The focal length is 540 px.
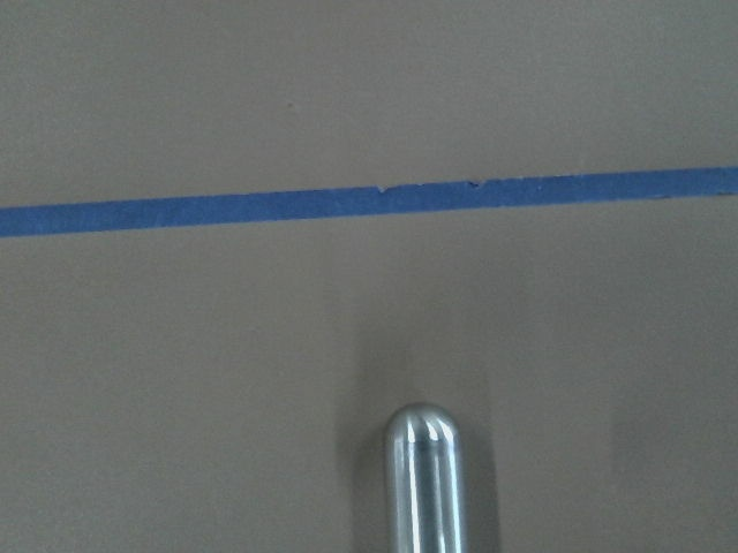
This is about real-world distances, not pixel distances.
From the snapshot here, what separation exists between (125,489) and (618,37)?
22.7cm

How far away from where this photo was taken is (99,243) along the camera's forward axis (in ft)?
0.58

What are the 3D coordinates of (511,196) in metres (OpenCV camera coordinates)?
(0.048, -0.028, 0.183)

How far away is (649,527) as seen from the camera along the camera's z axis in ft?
0.60

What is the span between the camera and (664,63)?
0.19m

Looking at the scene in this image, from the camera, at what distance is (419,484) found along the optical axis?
0.17 metres

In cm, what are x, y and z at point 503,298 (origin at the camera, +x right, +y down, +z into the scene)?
(4.5, 0.7, 18.2)

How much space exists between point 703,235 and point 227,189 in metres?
0.16

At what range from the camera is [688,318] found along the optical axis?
184mm

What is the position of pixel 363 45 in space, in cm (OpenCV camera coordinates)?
(-0.2, -8.0, 18.2)

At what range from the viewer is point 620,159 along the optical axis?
0.18 m

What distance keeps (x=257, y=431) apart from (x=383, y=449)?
4.2cm

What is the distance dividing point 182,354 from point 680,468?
0.568 ft

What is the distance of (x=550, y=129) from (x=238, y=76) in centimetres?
10.8

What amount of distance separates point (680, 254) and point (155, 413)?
18.6 centimetres

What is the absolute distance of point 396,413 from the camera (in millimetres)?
179

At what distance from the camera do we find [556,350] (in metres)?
0.18

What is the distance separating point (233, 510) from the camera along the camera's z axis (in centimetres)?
17.7
